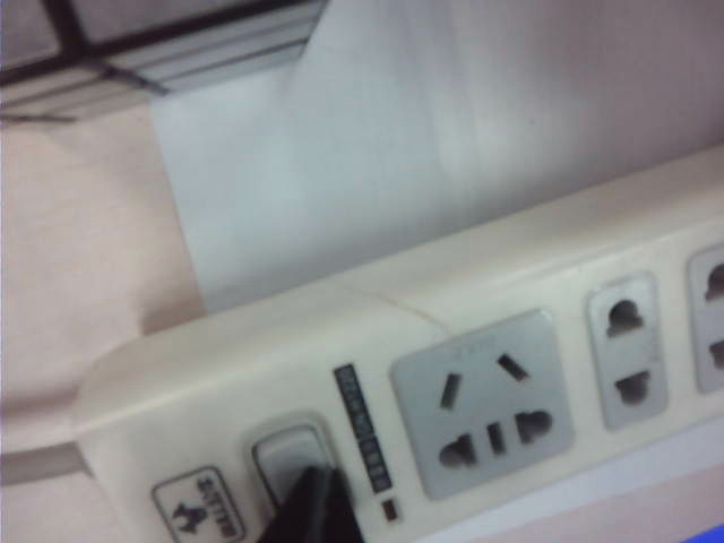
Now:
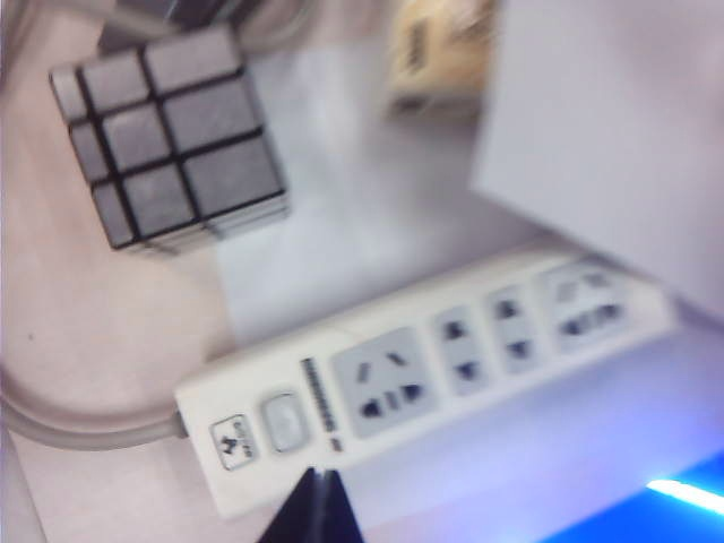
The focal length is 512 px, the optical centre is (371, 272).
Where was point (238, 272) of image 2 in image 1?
[202, 165]
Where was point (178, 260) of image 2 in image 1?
[79, 132]
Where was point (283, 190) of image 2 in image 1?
out of view
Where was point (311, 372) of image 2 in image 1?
[352, 391]
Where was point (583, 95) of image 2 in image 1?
out of view
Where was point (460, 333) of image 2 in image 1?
[632, 322]
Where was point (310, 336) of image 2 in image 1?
[353, 322]
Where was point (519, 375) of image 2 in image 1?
[715, 392]
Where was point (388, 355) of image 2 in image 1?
[498, 361]
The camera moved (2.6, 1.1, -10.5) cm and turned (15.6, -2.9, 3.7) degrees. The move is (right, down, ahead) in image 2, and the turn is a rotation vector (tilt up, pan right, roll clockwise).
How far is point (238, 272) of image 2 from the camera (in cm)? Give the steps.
Same point in image 1: (202, 165)
Lens distortion: small
Without the rotation = (202, 165) rotated by (-15.6, 2.9, -3.7) degrees = (231, 316)
Parallax in y = 316 - 272 = 44 px
Pixels from centre = 316 - 272 = 44 px
Depth = (focal length * move down - pixels from centre * move ahead) / parallax = (512 * 1.1 - 44 * (-10.5)) / 44 = (563.2 - (-462)) / 44 = 1025.2 / 44 = 23.3 cm
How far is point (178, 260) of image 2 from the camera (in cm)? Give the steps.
Same point in image 1: (79, 132)
Lens distortion: small
Without the rotation = (79, 132) rotated by (-15.6, 2.9, -3.7) degrees = (117, 293)
Parallax in x = 117 - 178 = -61 px
Pixels from centre = 117 - 371 = -254 px
Depth = (focal length * move right - pixels from centre * move ahead) / parallax = (512 * 2.6 - (-254) * (-10.5)) / (-61) = (1331.2 - 2667) / (-61) = -1335.8 / (-61) = 21.9 cm
